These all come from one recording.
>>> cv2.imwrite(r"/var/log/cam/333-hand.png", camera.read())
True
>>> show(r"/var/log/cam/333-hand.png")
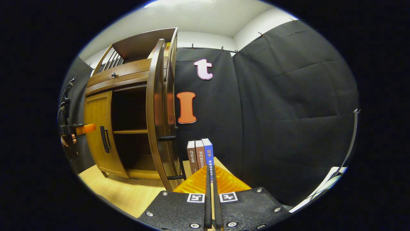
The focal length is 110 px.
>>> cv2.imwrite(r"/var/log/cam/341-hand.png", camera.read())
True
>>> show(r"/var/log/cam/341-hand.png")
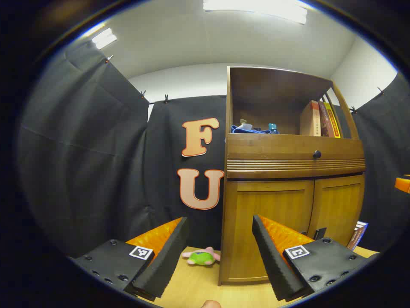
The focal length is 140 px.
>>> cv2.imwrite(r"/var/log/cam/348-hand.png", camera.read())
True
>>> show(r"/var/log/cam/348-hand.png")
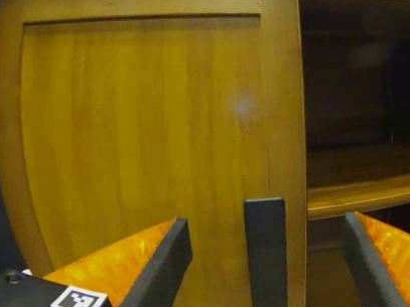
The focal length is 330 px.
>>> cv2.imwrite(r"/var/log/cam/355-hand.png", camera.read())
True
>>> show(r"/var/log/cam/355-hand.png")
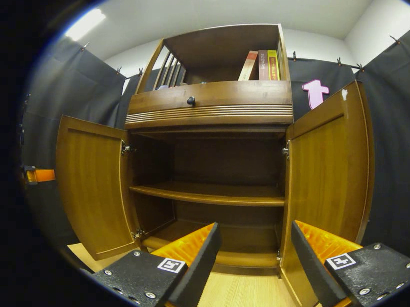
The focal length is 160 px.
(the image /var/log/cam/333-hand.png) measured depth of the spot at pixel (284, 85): 0.552m
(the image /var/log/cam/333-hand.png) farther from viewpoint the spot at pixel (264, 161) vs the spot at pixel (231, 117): the spot at pixel (231, 117)
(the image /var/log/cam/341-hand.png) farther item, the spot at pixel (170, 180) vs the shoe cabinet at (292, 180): the spot at pixel (170, 180)
